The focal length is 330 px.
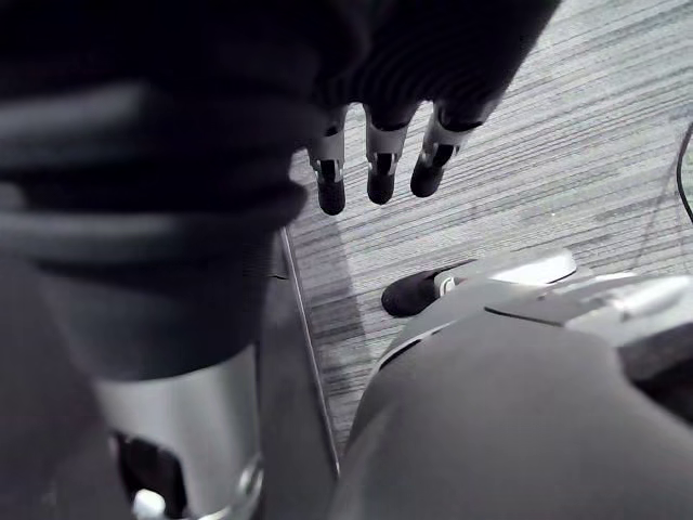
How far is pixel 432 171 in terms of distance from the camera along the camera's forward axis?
0.161 metres

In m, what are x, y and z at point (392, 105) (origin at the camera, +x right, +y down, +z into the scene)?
(0.014, -0.042, 0.082)

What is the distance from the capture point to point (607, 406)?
0.063m

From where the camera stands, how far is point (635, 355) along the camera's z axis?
0.073 meters

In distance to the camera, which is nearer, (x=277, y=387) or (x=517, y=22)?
(x=517, y=22)

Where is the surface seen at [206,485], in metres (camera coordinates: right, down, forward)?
(-0.026, 0.043, 0.065)

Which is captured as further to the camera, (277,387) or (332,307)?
(332,307)

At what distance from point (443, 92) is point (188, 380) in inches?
3.33

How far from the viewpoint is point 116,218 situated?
1.76 inches

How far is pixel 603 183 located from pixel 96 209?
0.633 m

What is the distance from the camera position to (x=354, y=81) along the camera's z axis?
0.065m

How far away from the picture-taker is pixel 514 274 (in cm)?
29.6

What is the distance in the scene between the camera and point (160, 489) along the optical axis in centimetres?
6.4

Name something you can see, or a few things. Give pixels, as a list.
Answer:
- dark flat panel (291,432)

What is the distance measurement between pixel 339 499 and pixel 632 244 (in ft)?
1.946

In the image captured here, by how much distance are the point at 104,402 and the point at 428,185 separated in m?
0.164

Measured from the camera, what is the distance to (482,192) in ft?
1.795

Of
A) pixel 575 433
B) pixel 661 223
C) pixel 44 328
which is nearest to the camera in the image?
pixel 575 433
